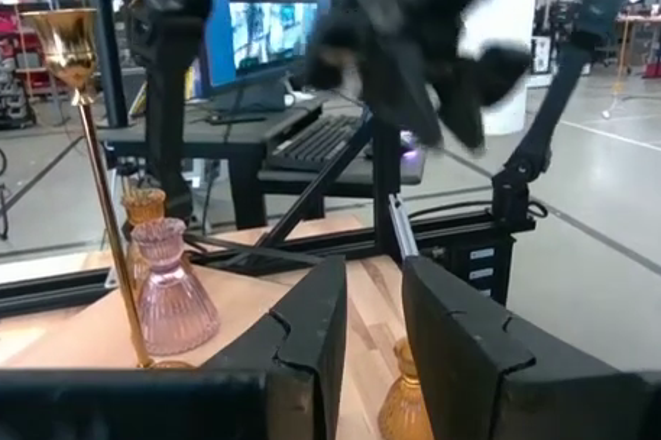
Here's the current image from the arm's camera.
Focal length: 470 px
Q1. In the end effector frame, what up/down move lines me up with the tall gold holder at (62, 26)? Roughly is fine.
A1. Up 5 centimeters

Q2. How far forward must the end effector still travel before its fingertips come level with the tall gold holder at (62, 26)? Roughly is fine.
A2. 14 centimeters

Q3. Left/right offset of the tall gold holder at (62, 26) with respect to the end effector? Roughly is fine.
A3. Left 14 centimeters

